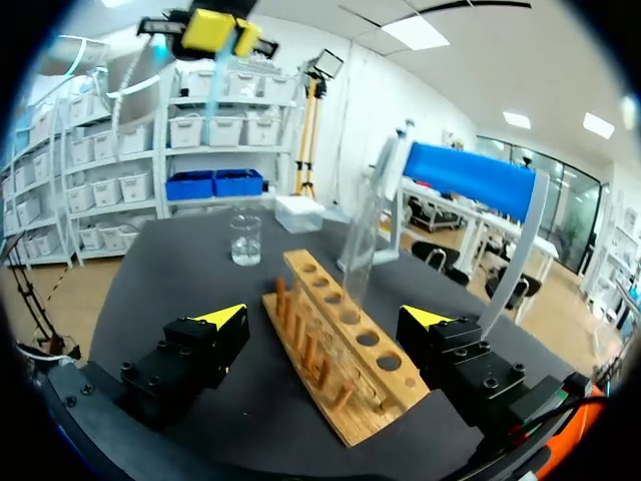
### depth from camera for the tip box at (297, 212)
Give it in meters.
Roughly 0.538 m.

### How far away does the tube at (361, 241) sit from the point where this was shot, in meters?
The tube at (361, 241) sits about 0.155 m away.

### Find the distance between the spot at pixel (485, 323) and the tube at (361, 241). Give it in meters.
About 0.205 m, straight-line.

